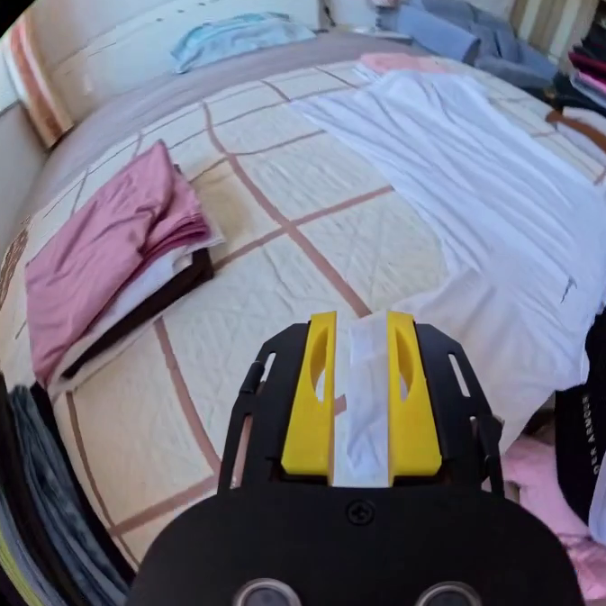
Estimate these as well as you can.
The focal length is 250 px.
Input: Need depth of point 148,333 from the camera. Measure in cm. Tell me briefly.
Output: Seen from the camera, point 148,333 lies at a depth of 31.0 centimetres.
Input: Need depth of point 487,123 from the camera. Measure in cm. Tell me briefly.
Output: Seen from the camera, point 487,123 lies at a depth of 44.1 centimetres.
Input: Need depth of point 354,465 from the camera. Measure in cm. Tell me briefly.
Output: Seen from the camera, point 354,465 lies at a depth of 20.8 centimetres.
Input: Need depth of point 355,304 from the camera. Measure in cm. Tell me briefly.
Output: Seen from the camera, point 355,304 lies at a depth of 27.4 centimetres.
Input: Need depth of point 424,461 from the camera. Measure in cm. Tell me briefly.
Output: Seen from the camera, point 424,461 lies at a depth of 5.4 centimetres.
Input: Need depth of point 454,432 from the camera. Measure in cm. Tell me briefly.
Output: Seen from the camera, point 454,432 lies at a depth of 5.9 centimetres.
